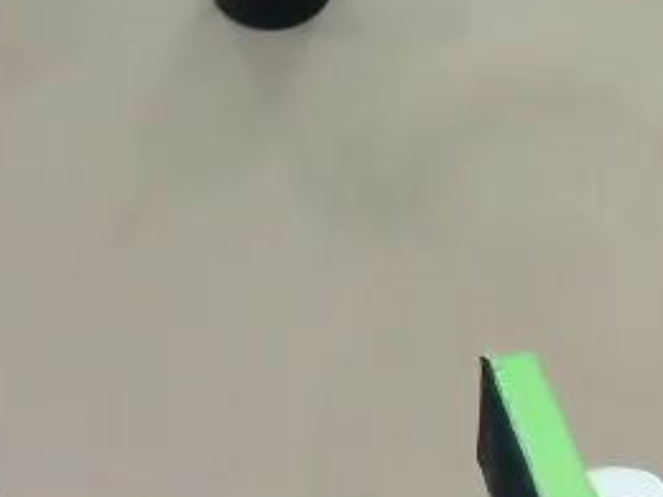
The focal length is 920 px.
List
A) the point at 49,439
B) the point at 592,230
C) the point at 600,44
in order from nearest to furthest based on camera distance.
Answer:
the point at 49,439
the point at 592,230
the point at 600,44

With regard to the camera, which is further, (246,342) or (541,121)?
(541,121)

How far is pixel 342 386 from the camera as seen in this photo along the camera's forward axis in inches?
19.61

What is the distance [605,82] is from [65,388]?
0.37 meters

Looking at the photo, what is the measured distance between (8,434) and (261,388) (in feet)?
0.47

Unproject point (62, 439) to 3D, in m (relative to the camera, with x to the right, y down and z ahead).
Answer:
(-0.145, 0.108, 0.488)

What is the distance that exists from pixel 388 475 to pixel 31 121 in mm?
305

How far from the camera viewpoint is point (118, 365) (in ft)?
1.65

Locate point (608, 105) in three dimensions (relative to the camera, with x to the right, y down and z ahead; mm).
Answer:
(173, -85, 553)

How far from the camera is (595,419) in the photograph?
1.606ft

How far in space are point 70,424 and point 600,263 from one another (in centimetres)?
31.1

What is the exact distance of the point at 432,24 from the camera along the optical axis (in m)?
0.57

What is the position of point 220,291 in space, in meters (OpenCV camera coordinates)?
(-0.062, 0.025, 0.517)

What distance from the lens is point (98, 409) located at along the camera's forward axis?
49.4cm

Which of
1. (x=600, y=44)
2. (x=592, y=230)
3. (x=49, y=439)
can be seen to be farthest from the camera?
(x=600, y=44)

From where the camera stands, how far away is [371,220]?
1.740 feet

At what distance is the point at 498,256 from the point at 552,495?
41.8 centimetres

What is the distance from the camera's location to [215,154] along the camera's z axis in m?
0.55

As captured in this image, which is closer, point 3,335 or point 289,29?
point 3,335

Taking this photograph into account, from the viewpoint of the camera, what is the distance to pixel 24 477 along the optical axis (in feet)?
1.58

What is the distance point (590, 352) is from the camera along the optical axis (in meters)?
0.50

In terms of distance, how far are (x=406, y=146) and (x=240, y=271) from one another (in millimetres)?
123

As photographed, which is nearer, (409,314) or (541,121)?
(409,314)
